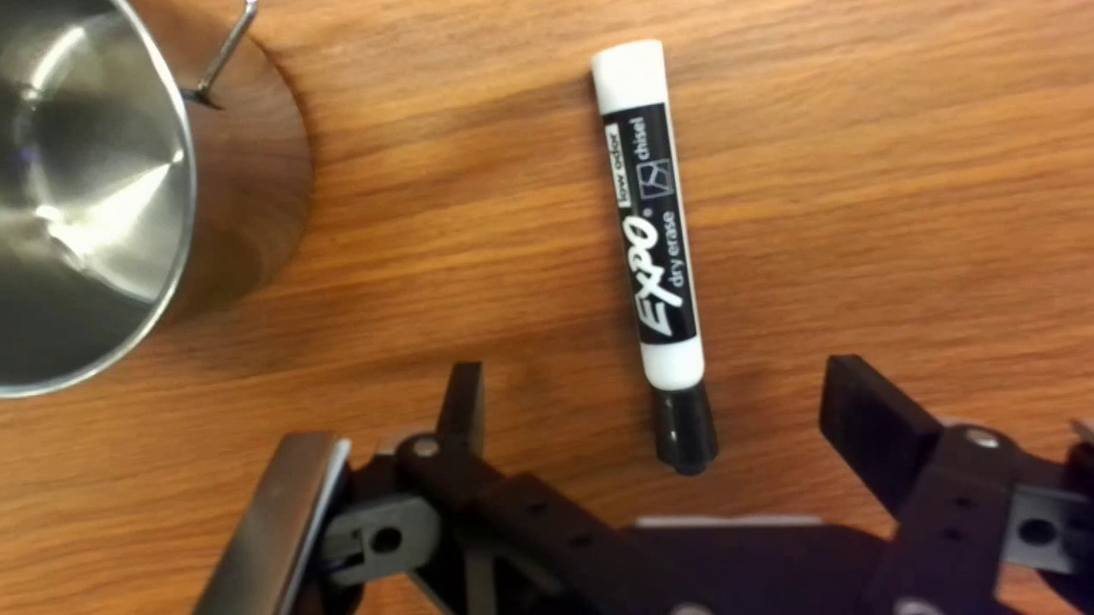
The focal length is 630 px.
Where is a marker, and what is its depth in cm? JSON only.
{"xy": [628, 65], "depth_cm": 15.7}
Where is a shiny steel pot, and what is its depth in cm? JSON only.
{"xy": [157, 163], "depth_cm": 18.5}
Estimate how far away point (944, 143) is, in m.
0.172
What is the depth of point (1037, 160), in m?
0.171
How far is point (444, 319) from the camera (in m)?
0.192
